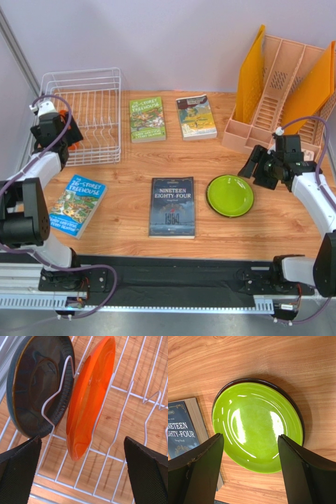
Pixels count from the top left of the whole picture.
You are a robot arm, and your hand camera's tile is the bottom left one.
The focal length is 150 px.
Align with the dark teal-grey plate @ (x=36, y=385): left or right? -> left
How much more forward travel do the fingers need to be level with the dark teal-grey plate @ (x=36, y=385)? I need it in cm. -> 5.8
